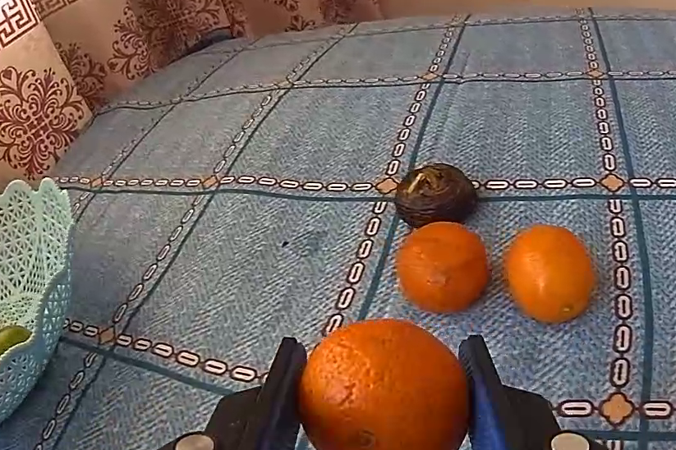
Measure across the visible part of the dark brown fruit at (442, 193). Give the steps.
Real span ≈ 4.2 cm
Endpoints: (393, 199), (476, 189)
Span in pixels = √((476 − 393)² + (199 − 189)²) = 84 px
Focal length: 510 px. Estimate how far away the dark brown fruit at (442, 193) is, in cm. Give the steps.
Depth = focal length × real span / span in pixels = 510 × 4.2 / 84 = 25.5 cm
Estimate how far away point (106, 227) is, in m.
0.33
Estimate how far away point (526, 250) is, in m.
0.20
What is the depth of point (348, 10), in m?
1.09
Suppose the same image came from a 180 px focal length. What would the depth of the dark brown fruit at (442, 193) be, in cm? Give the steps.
Depth = focal length × real span / span in pixels = 180 × 4.2 / 84 = 9.0 cm
